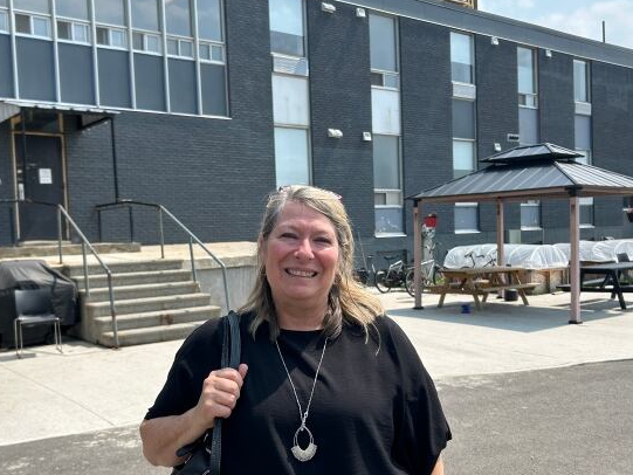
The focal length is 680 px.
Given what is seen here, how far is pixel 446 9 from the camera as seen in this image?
21.4m

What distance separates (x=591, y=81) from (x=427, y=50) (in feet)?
30.4

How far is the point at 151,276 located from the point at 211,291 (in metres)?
1.32

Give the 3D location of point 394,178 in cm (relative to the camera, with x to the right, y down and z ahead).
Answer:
(237, -179, 2042)

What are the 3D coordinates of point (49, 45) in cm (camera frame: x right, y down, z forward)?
(-546, -394, 1376)

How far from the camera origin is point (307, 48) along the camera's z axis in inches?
717

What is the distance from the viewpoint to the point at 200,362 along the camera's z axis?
1.94m

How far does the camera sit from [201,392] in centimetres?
185

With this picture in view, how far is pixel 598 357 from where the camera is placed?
8118 millimetres

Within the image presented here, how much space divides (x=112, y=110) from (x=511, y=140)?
48.1 ft

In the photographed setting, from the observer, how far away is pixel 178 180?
15510 mm

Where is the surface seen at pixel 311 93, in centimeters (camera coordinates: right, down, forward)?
(-13, -392, 1828)

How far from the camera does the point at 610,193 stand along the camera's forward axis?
12105mm

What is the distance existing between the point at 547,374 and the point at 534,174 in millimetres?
5646

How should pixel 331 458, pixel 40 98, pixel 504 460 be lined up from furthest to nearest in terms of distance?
pixel 40 98
pixel 504 460
pixel 331 458

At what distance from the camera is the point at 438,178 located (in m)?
21.3

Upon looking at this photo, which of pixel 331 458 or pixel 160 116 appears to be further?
pixel 160 116

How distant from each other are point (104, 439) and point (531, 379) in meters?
4.28

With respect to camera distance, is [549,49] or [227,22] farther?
[549,49]

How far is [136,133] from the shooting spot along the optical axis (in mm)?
14857

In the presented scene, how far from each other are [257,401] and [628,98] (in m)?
30.0

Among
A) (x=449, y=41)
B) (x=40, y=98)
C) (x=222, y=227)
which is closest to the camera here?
(x=40, y=98)

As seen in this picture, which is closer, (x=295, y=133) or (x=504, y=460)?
(x=504, y=460)
